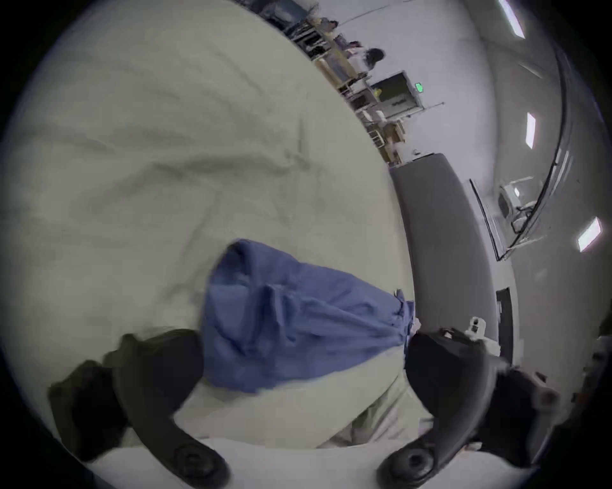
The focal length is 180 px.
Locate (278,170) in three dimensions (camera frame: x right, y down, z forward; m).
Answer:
(-0.036, -0.097, 0.221)

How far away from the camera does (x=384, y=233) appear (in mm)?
595

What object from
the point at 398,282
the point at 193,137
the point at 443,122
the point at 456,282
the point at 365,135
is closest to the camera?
the point at 193,137

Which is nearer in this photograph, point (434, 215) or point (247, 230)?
point (247, 230)

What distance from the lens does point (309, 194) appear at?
0.27 meters

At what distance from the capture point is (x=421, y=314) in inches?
33.39

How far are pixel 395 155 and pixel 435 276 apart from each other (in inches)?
215.65

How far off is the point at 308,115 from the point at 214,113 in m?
0.27

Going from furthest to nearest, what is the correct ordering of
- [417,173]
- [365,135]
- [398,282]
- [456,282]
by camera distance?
[417,173]
[365,135]
[456,282]
[398,282]

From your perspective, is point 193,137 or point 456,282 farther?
point 456,282

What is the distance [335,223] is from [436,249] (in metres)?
0.96

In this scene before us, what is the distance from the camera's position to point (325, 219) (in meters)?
0.29

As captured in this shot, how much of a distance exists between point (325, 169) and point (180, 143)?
26.9cm

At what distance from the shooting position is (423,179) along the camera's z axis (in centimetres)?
112.5

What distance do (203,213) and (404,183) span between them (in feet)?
4.78

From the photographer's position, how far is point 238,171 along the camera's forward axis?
0.559ft

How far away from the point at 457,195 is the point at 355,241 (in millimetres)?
1102

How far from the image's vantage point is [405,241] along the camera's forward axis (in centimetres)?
100.5

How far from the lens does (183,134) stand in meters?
0.12

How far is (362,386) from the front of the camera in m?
0.26

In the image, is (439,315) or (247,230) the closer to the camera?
(247,230)

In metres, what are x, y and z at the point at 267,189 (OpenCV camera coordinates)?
(-0.045, -0.064, 0.199)

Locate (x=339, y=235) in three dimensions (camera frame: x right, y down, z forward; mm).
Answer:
(58, -18, 311)
